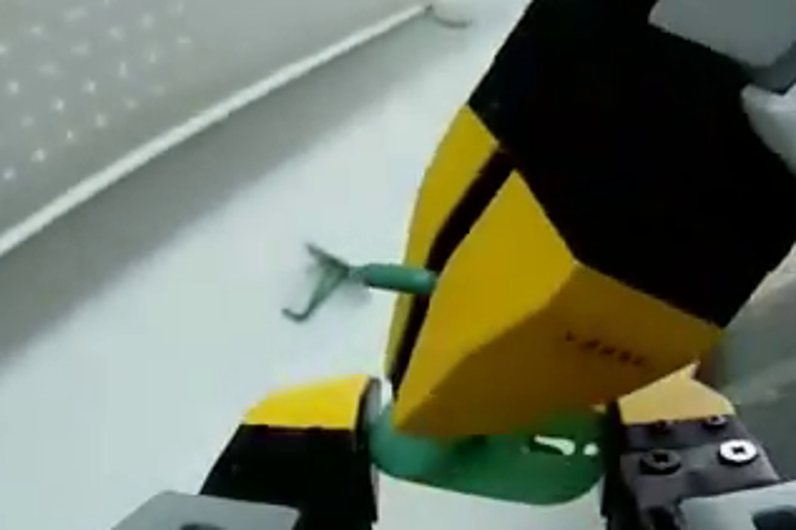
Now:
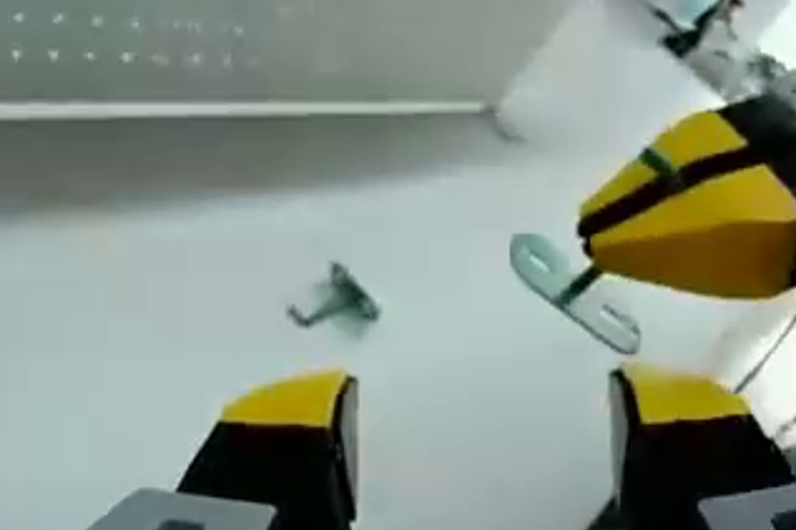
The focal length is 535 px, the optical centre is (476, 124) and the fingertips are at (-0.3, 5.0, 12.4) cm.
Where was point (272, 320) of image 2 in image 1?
[268, 325]
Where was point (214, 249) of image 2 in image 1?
[200, 283]
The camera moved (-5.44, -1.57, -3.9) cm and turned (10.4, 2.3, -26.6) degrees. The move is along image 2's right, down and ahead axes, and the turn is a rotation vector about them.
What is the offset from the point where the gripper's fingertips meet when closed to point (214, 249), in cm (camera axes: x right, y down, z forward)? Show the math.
Match in image 1: (200, 283)
Lens distortion: too large to triangulate
Estimated depth ≈ 28.5 cm
Right of the camera ≈ -15.6 cm
Down from the camera ≈ 7.5 cm
Offset = (right, down, depth) - fingertips = (-15.6, 7.5, 28.5) - (-0.3, 5.0, 12.4) = (-15.3, 2.5, 16.1) cm
Between the fingers? no
